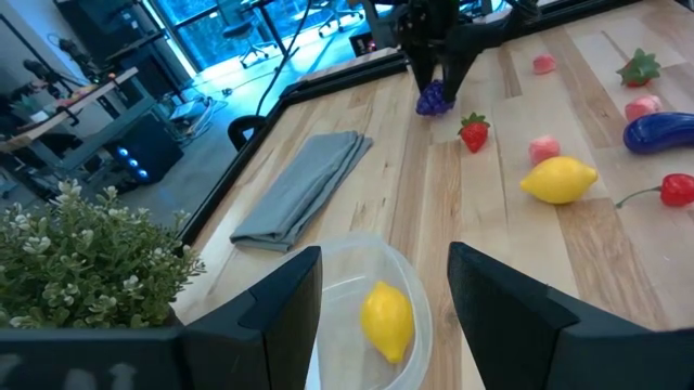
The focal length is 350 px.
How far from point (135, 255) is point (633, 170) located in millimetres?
450

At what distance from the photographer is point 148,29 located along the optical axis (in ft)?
12.952

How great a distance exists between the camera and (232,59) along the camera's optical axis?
189.64 inches

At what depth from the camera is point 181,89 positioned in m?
4.271

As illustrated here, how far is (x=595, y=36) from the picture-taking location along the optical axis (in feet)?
1.796

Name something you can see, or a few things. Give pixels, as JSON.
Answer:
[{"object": "tupperware", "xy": [358, 315]}]

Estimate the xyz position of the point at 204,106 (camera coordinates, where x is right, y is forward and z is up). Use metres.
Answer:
(-1.672, 4.005, 1.050)

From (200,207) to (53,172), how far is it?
3235 millimetres

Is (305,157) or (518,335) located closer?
(518,335)

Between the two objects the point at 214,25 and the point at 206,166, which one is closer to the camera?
the point at 206,166

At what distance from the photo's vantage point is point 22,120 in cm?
281.6

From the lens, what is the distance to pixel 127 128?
310.7 cm

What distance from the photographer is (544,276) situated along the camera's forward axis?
0.950 feet

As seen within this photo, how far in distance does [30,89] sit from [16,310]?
3.910 meters

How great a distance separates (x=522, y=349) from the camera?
67 millimetres

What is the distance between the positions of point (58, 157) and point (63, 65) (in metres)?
1.112

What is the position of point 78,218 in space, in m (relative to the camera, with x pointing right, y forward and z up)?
(-0.203, 0.260, -0.015)

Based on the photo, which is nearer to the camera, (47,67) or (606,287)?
(606,287)
